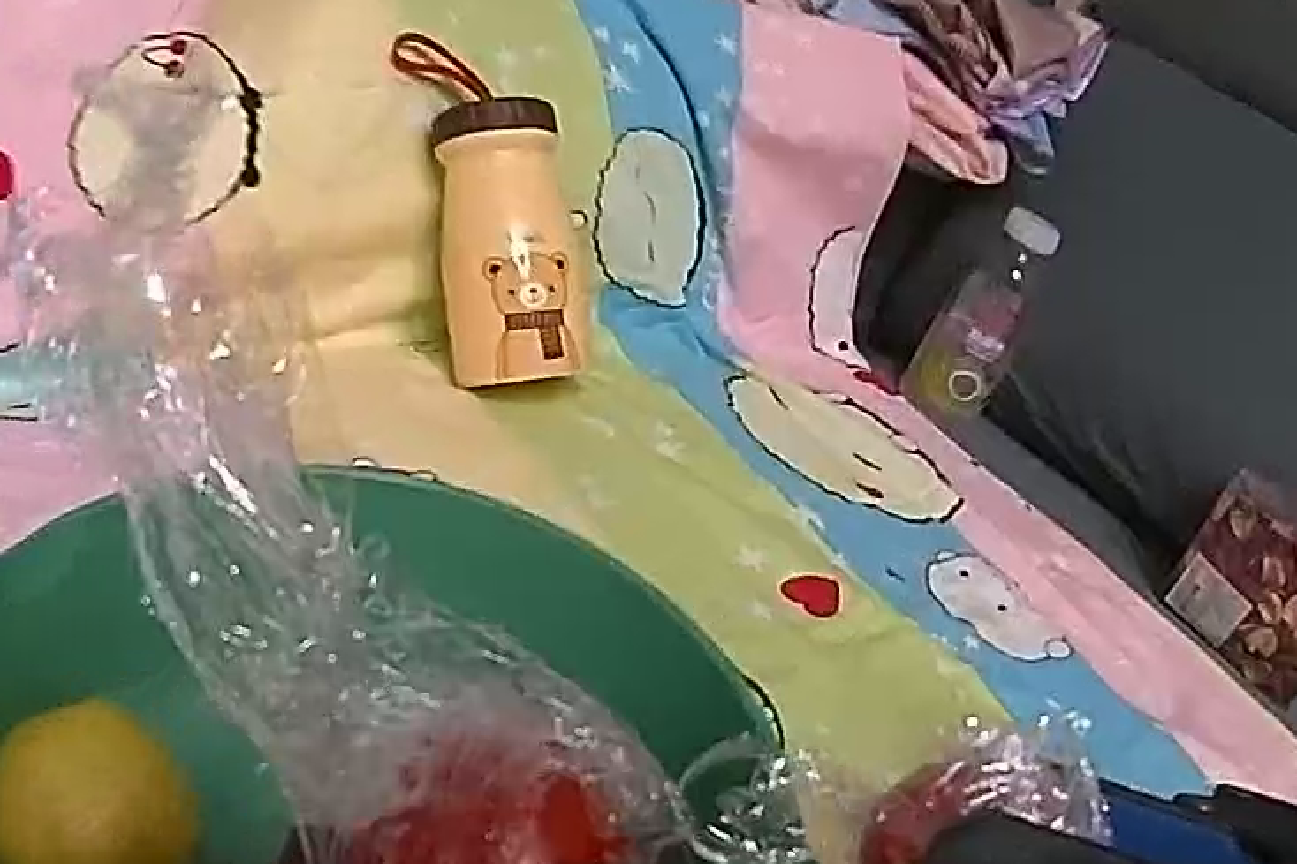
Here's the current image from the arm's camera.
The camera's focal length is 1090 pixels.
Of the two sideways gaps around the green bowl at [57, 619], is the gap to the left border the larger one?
No.
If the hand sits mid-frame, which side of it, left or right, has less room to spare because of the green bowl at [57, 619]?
Left.
